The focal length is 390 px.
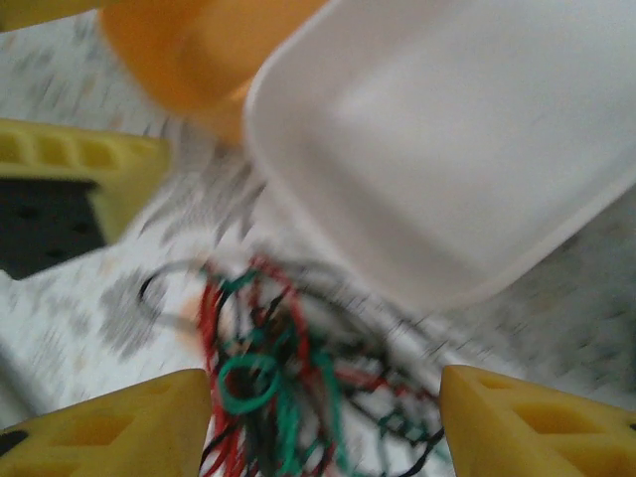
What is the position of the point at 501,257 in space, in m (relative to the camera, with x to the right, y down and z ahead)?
(0.100, 0.011, 0.214)

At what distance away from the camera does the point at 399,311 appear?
222mm

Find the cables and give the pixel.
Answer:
(288, 388)

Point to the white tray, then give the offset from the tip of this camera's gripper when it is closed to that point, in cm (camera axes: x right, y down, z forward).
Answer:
[467,149], offset (8.7, -8.9, 13.8)

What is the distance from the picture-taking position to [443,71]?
247 millimetres

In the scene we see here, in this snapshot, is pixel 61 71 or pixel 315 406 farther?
pixel 61 71

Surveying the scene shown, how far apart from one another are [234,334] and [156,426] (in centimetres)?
18.6

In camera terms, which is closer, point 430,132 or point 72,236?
point 72,236

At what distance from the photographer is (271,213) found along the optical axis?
26.2 centimetres

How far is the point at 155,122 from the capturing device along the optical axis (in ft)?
1.023

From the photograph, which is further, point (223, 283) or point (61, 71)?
point (61, 71)

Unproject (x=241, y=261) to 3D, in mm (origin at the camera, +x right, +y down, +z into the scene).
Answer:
(-53, 16, 259)

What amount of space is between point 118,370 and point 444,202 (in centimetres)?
24.4

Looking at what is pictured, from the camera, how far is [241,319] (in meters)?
0.249

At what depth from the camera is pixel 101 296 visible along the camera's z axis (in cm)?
28.5

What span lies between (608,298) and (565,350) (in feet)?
0.112

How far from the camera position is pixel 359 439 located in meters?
0.212

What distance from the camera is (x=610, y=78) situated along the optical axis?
0.217m

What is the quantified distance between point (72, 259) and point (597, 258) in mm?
241
